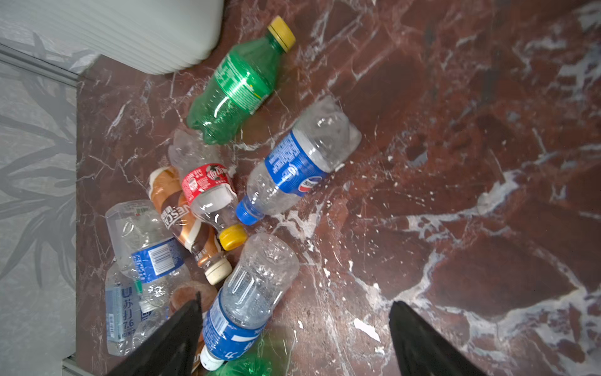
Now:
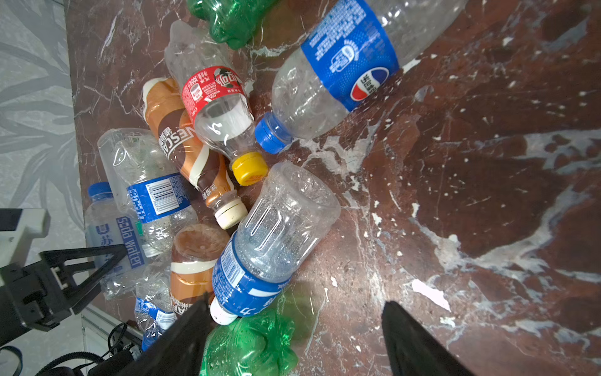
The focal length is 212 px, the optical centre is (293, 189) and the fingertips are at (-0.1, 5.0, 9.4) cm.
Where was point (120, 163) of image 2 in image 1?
[128, 234]
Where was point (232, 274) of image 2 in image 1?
[219, 324]
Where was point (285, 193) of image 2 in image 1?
[256, 261]
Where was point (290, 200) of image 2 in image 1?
[260, 265]
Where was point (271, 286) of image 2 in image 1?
[249, 332]
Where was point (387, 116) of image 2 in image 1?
[328, 198]
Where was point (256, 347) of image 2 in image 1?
out of view
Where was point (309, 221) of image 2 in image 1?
[275, 279]
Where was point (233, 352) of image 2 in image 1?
out of view
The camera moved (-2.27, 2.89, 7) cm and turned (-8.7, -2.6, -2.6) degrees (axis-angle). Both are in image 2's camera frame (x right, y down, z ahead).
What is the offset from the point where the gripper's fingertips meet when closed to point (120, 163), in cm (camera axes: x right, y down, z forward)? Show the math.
Match in image 1: (128, 234)
Lens distortion: small, but non-square pixels can throw off triangulation
Depth: about 23.3 cm
Right of the camera: about -18.9 cm
Down from the camera: about -2.7 cm
Offset = (right, down, depth) - fingertips = (-18.9, -2.7, 23.3) - (-0.1, 5.0, 9.4) = (-18.8, -7.7, 13.9) cm
Between the fingers? no
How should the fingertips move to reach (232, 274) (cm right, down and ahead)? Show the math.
Match in image 1: (219, 324)
Lens distortion: small
Corrected for the turn = (219, 324) rotated by (8.7, 2.6, 2.6) degrees = (230, 278)
Shift in y = 278 - 274 = 4 px, too small to triangulate
Depth: about 16.8 cm
Right of the camera: about -4.8 cm
Down from the camera: about 6.3 cm
Offset = (right, down, depth) - fingertips = (-4.8, 6.3, 16.8) - (-0.1, 5.0, 9.4) = (-4.7, 1.3, 7.4) cm
Between the fingers? no
